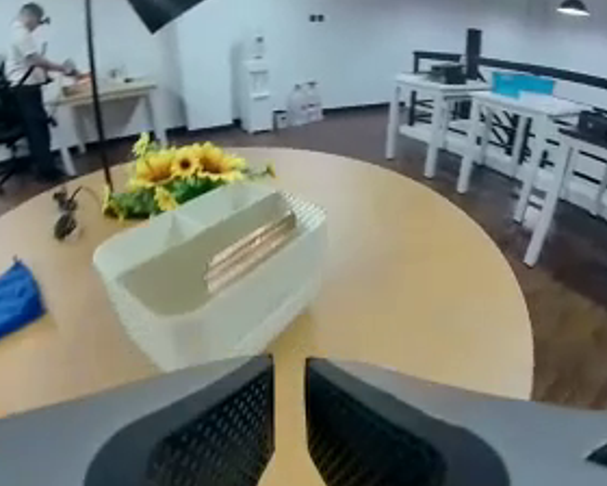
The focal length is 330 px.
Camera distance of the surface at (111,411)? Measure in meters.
0.07 m
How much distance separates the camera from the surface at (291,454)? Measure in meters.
0.28 m
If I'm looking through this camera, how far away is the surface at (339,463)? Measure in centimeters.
10 cm
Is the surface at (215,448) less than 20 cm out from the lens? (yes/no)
yes
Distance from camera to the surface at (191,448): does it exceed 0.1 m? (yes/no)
no
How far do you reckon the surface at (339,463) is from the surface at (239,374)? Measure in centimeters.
4 cm
